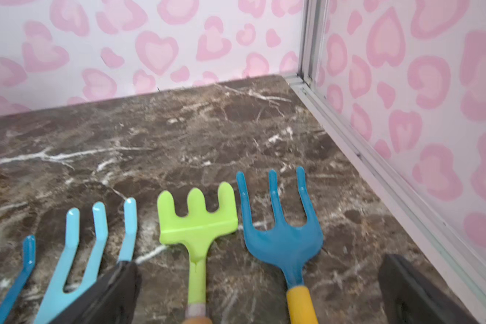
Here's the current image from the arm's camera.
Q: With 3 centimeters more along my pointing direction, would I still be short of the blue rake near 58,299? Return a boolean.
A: True
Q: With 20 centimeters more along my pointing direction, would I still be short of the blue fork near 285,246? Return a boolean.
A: False
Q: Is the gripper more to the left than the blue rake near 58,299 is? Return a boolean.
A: False
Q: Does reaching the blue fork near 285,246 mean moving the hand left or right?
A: right
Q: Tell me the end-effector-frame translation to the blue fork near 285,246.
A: Right: 2.3 centimeters / down: 8.9 centimeters / forward: 9.0 centimeters
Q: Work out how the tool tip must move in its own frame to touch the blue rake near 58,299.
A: Left: 15.5 centimeters / down: 10.2 centimeters / forward: 5.3 centimeters
